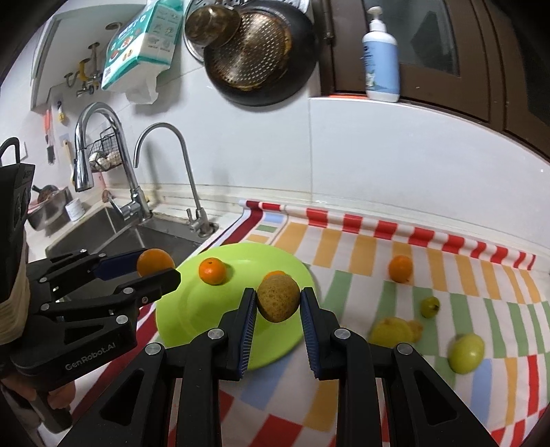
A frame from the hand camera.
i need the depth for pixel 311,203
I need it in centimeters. 41.3 centimeters
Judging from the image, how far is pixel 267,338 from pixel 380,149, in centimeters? 33.1 centimeters
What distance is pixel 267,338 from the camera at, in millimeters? 219 millimeters
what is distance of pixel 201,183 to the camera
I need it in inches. 20.4 inches
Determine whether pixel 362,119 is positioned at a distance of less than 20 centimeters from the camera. no
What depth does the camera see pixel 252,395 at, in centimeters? 17.1 centimeters
